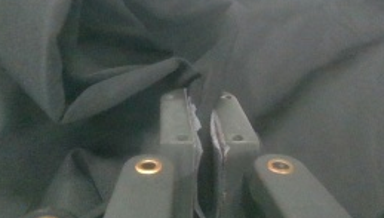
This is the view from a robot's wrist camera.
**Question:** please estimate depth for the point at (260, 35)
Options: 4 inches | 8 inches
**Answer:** 8 inches

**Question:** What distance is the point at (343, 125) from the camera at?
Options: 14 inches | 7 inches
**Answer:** 7 inches

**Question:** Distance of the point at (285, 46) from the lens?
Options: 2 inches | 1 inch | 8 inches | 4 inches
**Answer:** 8 inches

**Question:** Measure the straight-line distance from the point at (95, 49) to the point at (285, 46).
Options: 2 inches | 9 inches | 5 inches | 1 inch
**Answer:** 5 inches

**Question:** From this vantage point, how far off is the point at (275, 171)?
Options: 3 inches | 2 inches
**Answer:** 3 inches

